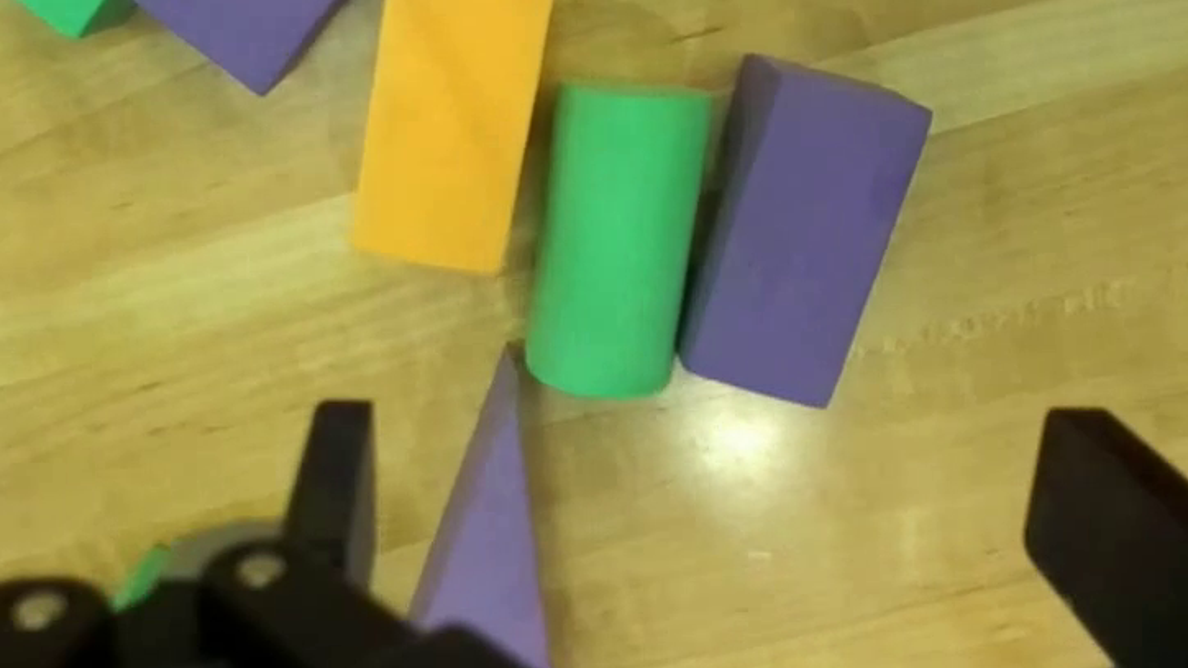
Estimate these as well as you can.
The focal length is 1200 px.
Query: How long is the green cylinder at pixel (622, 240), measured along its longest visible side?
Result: 8 cm
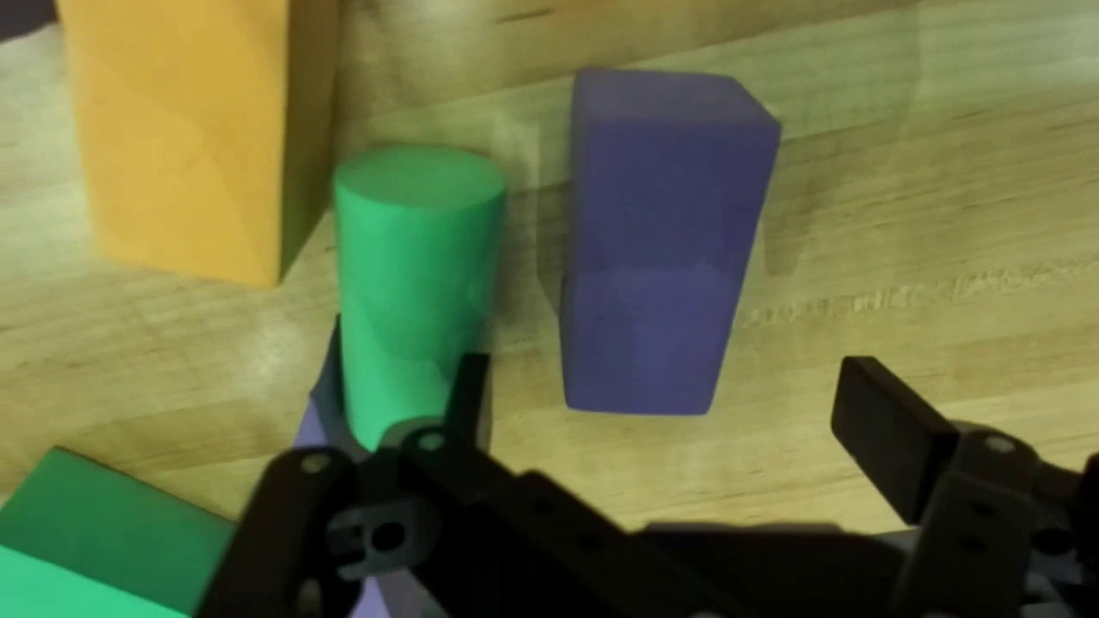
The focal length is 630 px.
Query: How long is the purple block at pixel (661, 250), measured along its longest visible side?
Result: 8 cm
